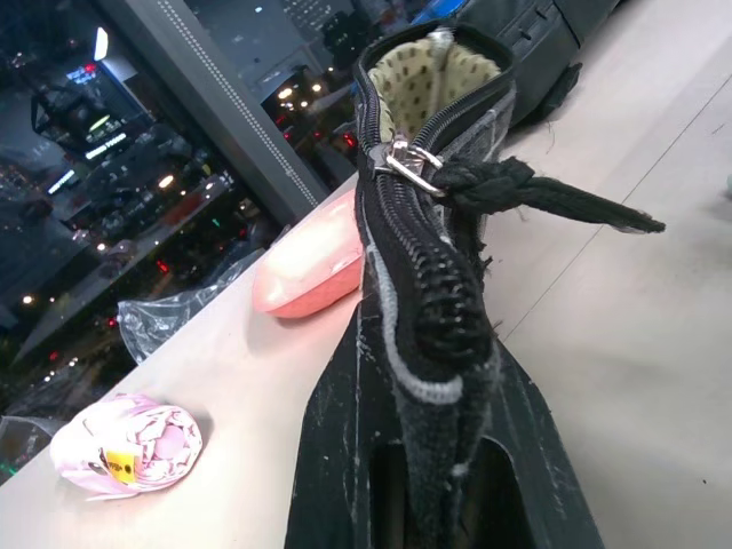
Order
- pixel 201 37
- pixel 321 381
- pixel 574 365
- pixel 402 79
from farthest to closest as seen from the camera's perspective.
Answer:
1. pixel 201 37
2. pixel 574 365
3. pixel 402 79
4. pixel 321 381

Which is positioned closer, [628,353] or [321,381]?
[321,381]

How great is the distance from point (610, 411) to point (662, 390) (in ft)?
0.06

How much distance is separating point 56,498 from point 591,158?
0.52 metres

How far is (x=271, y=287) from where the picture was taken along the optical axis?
419mm

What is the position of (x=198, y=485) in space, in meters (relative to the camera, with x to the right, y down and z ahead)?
(-0.109, 0.133, 0.293)

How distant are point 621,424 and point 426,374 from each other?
5.13 inches

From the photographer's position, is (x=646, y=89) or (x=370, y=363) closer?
(x=370, y=363)

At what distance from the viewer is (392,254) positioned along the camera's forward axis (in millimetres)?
65

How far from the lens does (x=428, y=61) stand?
139 millimetres

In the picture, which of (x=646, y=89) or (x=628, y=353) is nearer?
(x=628, y=353)

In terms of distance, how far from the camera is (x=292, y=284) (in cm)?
42.7

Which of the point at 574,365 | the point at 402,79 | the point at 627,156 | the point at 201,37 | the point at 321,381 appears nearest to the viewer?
the point at 321,381

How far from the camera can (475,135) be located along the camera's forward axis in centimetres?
10.9

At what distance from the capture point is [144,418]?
29.0cm

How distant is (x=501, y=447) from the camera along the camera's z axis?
2.37 inches

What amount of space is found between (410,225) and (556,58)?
0.41 m

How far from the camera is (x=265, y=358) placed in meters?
0.38

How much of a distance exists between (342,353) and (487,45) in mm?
110

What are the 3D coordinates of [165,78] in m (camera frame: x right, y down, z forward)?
(-0.314, -0.316, 0.702)

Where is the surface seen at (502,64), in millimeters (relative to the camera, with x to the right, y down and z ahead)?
(39, -63, 131)

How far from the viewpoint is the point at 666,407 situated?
14.8cm
